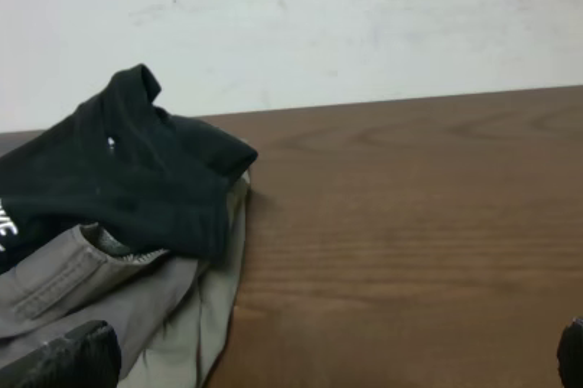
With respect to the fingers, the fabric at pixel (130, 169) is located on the left.
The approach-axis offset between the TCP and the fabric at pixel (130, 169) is 0.201 m.
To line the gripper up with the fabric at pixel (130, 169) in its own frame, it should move 0.135 m left and 0.055 m down.
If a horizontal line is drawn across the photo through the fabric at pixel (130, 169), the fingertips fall below it.
